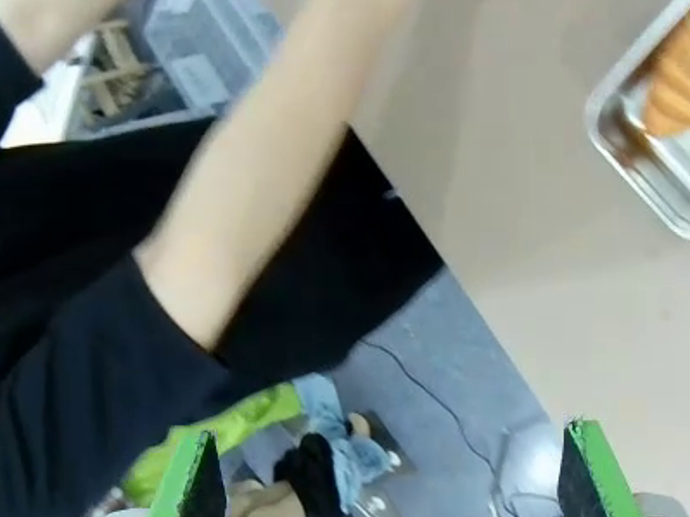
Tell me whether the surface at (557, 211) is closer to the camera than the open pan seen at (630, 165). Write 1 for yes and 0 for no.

0

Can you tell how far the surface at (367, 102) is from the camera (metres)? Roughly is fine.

Approximately 0.59 m.

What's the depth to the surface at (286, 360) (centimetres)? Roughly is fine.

That's 65 cm.

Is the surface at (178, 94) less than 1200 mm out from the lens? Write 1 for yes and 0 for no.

0

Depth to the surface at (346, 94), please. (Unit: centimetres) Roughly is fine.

Somewhere near 42 cm.

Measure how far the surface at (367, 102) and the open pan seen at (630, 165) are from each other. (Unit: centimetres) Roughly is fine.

I get 27 cm.

